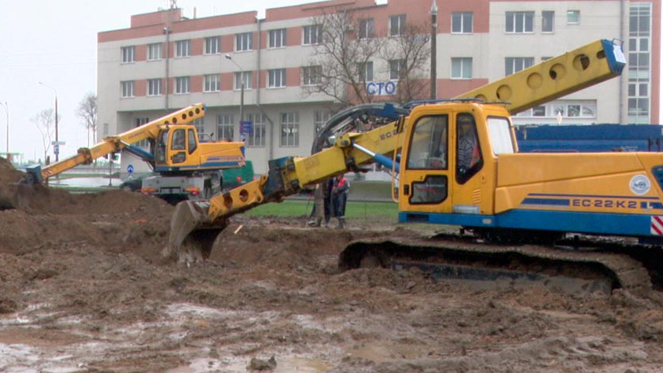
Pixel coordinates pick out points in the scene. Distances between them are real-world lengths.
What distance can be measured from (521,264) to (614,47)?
3.18 metres

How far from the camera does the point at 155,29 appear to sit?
67.4 m

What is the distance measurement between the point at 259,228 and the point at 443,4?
117 ft

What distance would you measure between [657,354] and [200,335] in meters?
4.40

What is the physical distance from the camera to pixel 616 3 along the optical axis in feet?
176

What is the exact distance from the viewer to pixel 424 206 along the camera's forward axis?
42.9 feet

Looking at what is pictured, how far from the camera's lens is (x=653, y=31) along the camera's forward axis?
56160 mm

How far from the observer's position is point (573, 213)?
1229 centimetres

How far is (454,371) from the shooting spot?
7.77 m

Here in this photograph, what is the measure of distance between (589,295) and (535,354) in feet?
12.0

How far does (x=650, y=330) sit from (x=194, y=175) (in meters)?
22.6

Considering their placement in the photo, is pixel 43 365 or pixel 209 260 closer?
pixel 43 365

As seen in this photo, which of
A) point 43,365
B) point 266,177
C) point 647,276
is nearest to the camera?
point 43,365

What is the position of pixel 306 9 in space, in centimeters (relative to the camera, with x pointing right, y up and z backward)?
(-162, 1131, -5877)

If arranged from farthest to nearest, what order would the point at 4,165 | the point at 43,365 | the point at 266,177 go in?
1. the point at 4,165
2. the point at 266,177
3. the point at 43,365

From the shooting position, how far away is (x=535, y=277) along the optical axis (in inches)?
491

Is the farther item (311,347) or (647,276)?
(647,276)

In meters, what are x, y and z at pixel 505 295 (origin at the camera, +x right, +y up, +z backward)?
(2.25, -1.41, -12.18)

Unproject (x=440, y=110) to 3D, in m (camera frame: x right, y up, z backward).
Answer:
(1.51, 1.05, -12.90)

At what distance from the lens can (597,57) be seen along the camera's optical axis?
504 inches

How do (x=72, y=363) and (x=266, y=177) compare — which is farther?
(x=266, y=177)

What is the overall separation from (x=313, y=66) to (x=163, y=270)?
3543 cm

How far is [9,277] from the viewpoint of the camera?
13.0 metres
